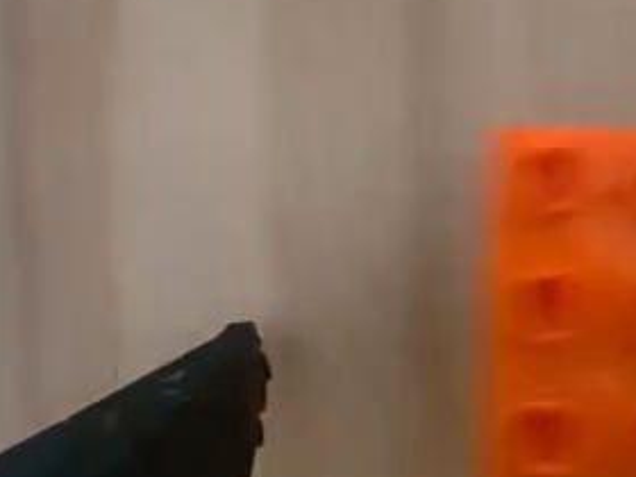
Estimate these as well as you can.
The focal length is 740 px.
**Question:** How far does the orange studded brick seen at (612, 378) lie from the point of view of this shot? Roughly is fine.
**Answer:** approx. 9 cm

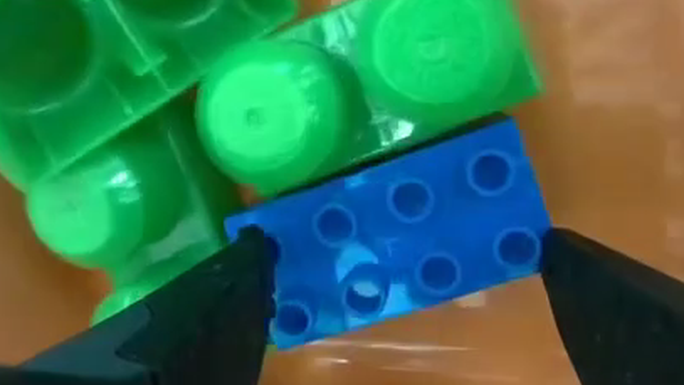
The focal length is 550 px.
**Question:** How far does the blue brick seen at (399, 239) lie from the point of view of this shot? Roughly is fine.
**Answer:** approx. 10 cm

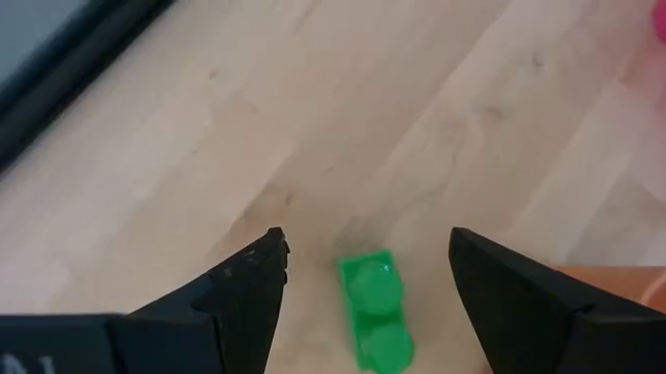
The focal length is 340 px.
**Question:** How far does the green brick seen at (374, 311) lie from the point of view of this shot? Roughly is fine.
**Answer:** approx. 17 cm

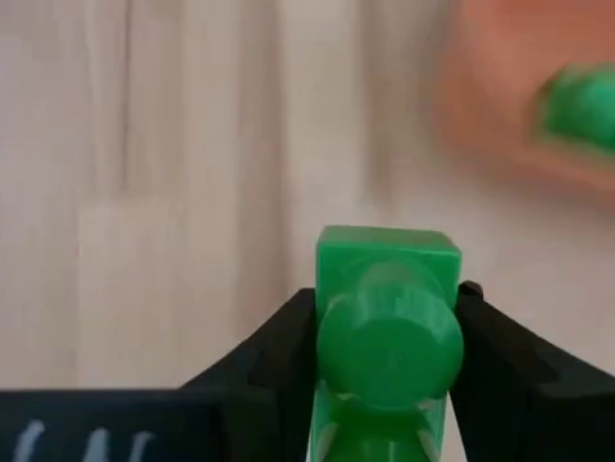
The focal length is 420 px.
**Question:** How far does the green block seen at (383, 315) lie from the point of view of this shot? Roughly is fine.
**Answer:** approx. 7 cm

